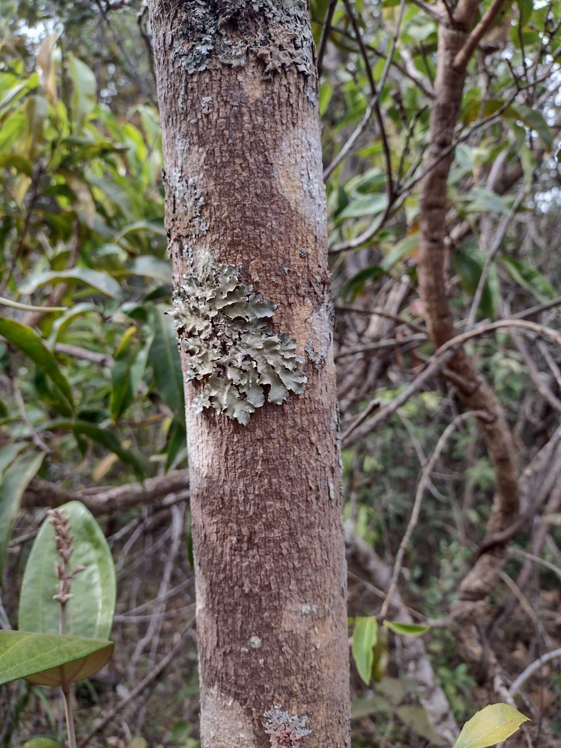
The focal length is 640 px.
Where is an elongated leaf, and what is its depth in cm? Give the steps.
Position in the image: (84, 585)
Edge pixels: (55, 633), (81, 503)
Size in the image = sqrt((81 - 55)**2 + (633 - 503)**2) = 133 px
Actual size ~ 9.6 cm
Depth = focal length * actual size / size in the image = 640 * 9.6 / 133 = 46.2 cm
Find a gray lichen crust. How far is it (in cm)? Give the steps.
Position in the image: (232, 343)
Edge pixels: (197, 274), (262, 403)
Size in the image = sqrt((262 - 197)**2 + (403 - 274)**2) = 144 px
Actual size ~ 7.9 cm
Depth = focal length * actual size / size in the image = 640 * 7.9 / 144 = 35.1 cm
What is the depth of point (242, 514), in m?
0.354
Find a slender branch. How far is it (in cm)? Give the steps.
Position in the image: (419, 500)
Edge pixels: (380, 615), (461, 413)
Size in the image = sqrt((461 - 380)**2 + (615 - 413)**2) = 218 px
Actual size ~ 22.9 cm
Depth = focal length * actual size / size in the image = 640 * 22.9 / 218 = 67.2 cm
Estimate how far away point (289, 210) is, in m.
0.354
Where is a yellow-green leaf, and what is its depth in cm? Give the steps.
Position in the image: (364, 645)
Edge pixels: (363, 680), (366, 618)
Size in the image = sqrt((366 - 363)**2 + (680 - 618)**2) = 62 px
Actual size ~ 5.3 cm
Depth = focal length * actual size / size in the image = 640 * 5.3 / 62 = 54.7 cm
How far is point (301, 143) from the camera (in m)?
0.361
